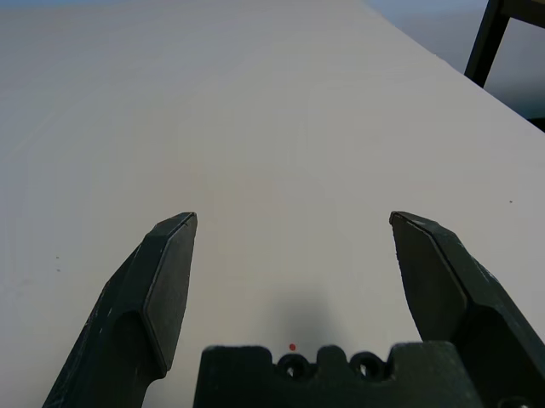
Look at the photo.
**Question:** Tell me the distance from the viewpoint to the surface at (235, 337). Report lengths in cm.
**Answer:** Roughly 17 cm

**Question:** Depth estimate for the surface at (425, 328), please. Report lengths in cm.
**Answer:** Roughly 10 cm

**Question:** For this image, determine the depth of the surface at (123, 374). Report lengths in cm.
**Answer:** Roughly 8 cm

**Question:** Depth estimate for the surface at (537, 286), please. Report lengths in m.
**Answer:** Roughly 0.18 m

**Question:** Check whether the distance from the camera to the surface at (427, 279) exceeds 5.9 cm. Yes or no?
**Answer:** Yes

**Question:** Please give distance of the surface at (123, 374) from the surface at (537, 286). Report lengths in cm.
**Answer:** Roughly 21 cm

